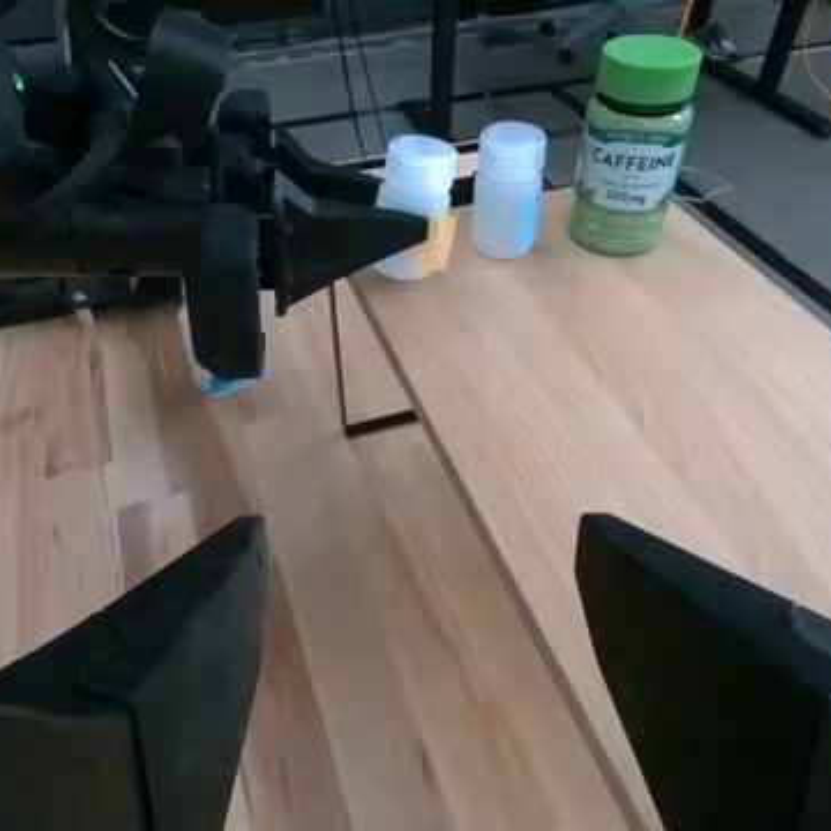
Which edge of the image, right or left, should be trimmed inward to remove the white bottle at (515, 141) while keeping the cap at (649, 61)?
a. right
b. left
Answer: b
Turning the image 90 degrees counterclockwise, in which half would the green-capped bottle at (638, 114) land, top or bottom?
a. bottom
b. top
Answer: b
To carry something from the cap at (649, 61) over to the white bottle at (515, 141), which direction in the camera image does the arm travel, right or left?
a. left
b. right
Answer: a
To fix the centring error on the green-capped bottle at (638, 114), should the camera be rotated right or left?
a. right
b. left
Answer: a
